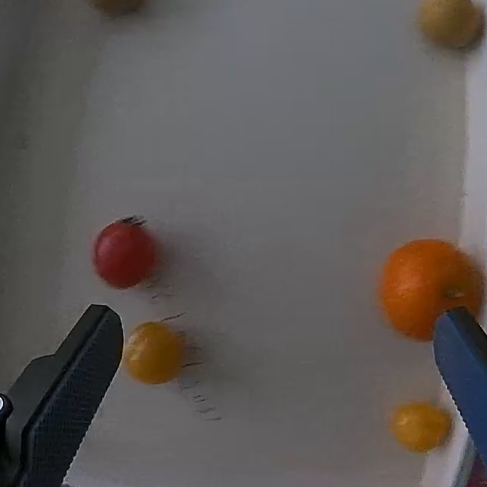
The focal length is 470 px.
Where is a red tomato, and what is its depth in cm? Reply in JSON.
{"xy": [123, 251], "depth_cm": 15.9}
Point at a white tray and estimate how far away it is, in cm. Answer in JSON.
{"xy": [486, 93], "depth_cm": 17.6}
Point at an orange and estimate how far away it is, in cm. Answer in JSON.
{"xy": [430, 287], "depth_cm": 15.2}
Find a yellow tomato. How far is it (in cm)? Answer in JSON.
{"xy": [155, 351], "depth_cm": 15.7}
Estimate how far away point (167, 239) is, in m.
0.181
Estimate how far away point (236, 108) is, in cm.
18.9
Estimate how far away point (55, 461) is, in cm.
6.7
